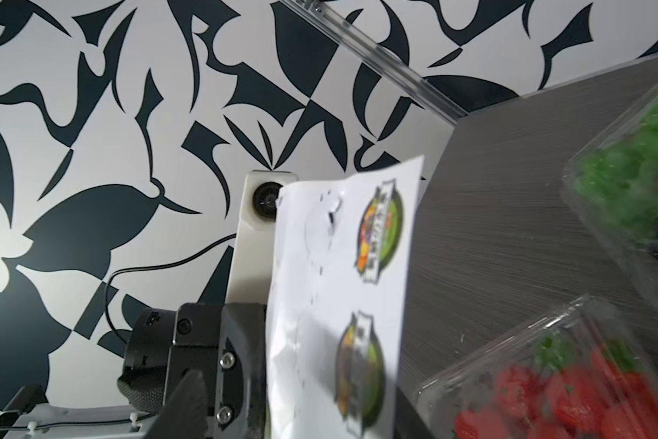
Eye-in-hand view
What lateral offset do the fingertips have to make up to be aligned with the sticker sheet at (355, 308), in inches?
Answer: For the sticker sheet: 0.5 in to the right.
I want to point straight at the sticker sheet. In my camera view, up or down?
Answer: Direction: up.
